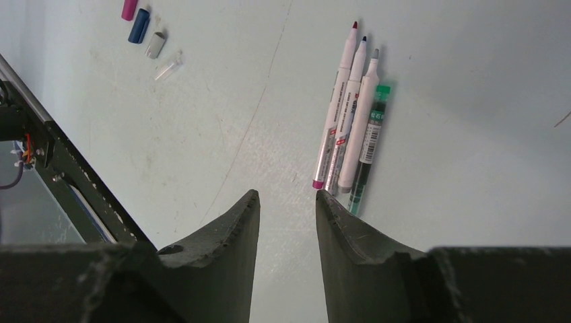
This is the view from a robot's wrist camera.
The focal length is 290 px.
How big is the sideways gap from the hand to the green-ended pen located at (x=383, y=90), and which way? Answer: Right by 2.8 inches
find the forward offset of the green-ended pen located at (x=383, y=90) from the fingertips along the approach axis Answer: About 3.7 inches
